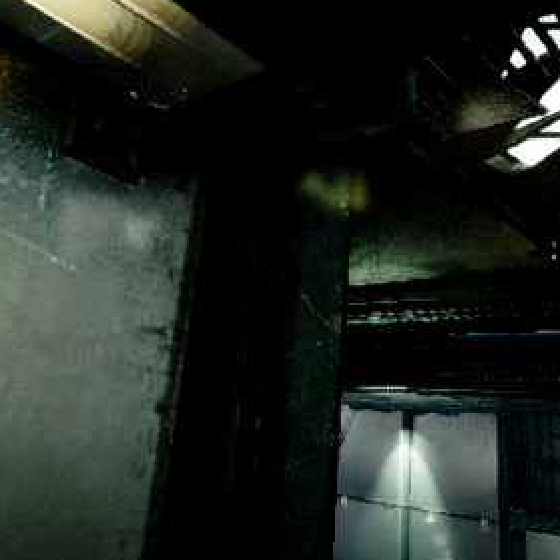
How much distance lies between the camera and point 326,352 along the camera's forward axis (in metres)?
1.46

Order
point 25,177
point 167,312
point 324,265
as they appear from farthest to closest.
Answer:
point 324,265, point 167,312, point 25,177

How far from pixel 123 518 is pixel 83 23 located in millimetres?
744

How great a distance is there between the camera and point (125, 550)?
102 cm

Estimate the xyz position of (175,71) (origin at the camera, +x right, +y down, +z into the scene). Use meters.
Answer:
(-0.17, -0.33, 0.97)

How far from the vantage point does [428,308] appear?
452 centimetres

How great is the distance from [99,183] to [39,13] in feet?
0.91

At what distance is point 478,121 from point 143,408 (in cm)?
166

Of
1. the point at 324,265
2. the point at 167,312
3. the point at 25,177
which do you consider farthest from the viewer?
the point at 324,265

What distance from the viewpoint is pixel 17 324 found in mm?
901

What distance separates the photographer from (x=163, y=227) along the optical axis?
3.69 ft

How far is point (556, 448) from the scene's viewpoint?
36.3ft

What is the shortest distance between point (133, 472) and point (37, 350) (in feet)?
0.85

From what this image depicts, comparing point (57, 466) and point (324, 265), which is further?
point (324, 265)

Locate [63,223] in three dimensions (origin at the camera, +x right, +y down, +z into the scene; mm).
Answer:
(-336, -90, 968)

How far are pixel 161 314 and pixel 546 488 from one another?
37.2 ft

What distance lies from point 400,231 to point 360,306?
171cm

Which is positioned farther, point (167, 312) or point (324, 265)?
point (324, 265)

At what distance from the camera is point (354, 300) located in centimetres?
447

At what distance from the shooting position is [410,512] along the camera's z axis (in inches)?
487

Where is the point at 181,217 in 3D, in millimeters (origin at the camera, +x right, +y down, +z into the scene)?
(-182, -118, 1158)

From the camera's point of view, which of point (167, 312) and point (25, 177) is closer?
point (25, 177)

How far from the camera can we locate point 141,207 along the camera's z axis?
3.57 feet
